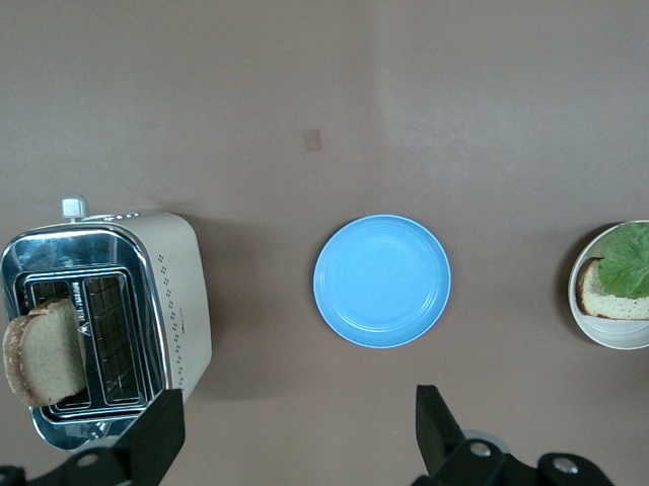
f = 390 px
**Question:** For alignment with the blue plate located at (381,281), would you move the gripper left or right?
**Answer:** right

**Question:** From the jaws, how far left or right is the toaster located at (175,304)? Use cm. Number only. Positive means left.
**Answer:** +16.3

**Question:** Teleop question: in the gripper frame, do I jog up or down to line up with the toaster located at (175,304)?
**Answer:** down

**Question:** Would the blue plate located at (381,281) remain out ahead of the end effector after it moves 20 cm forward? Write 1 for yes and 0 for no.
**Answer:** 1

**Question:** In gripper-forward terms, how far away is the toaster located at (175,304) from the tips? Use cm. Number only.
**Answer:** 28.1

